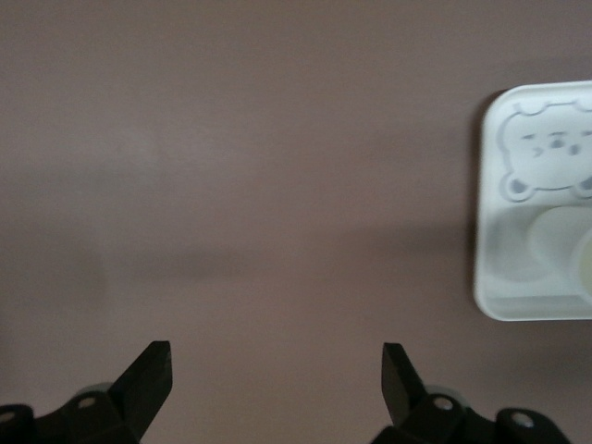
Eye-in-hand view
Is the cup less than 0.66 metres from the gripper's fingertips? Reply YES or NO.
YES
